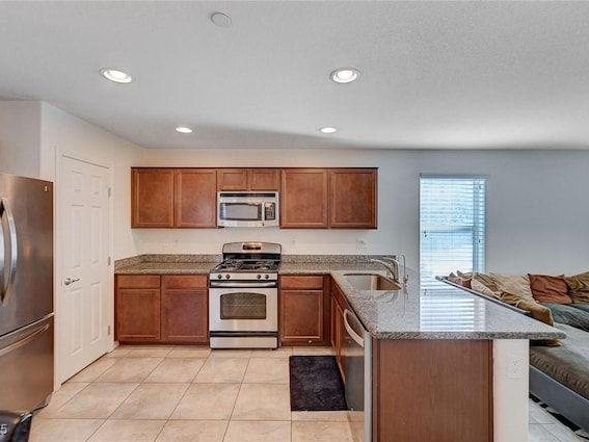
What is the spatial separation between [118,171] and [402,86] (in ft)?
10.3

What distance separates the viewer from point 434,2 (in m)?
1.38

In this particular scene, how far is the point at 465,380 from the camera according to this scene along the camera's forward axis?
1.54 meters

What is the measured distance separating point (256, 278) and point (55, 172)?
2.16 m

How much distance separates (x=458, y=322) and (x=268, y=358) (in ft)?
7.18

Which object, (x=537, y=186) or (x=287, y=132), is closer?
(x=287, y=132)

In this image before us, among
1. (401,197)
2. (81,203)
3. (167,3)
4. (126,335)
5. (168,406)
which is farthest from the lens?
(401,197)

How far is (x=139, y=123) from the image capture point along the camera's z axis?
2.98 m

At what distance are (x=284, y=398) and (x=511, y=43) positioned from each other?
2.86 m

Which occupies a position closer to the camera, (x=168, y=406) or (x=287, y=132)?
(x=168, y=406)

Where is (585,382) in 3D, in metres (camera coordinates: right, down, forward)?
(1.85, 1.02, 2.01)

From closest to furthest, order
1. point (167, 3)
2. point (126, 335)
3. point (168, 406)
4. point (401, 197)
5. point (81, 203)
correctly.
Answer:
point (167, 3) → point (168, 406) → point (81, 203) → point (126, 335) → point (401, 197)

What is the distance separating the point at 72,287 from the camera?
271cm

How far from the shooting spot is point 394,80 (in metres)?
2.14

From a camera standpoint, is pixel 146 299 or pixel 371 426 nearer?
pixel 371 426

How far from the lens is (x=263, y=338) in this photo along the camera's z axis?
344 cm

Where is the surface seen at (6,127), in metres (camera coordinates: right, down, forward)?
(-2.35, -0.76, 2.36)

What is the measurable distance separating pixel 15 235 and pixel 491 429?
3023 mm

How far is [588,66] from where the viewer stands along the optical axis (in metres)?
1.98

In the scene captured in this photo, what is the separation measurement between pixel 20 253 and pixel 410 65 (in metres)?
2.90

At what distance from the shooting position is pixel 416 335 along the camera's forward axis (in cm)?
149

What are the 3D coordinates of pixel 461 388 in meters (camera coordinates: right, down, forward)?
(0.83, 0.83, 1.54)

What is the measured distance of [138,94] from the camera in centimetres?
230
